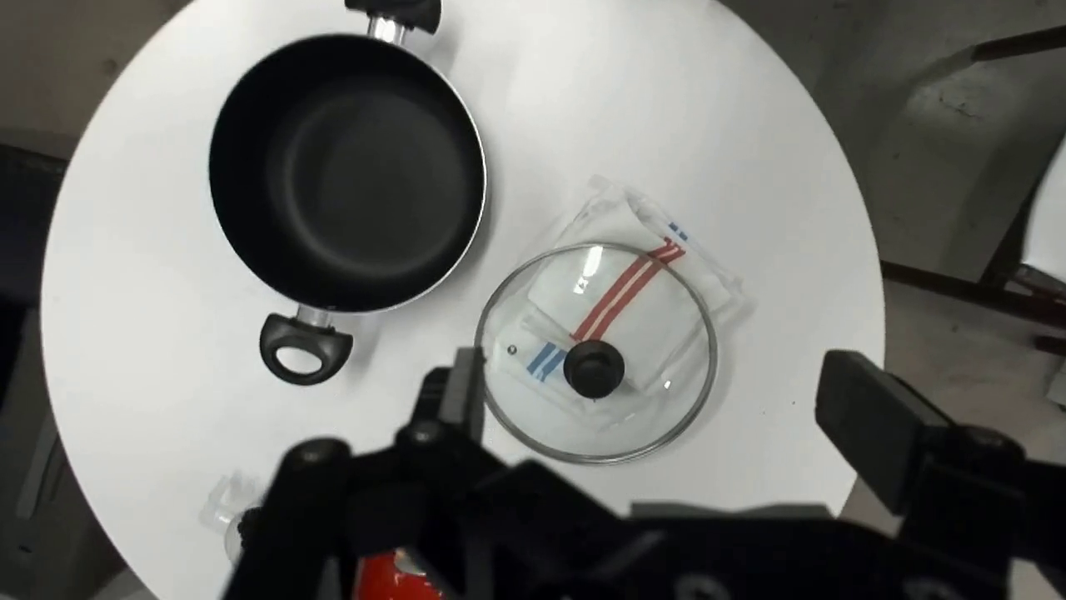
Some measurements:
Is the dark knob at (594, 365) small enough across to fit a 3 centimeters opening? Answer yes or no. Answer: No.
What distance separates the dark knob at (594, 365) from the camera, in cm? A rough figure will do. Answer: 57 centimeters.
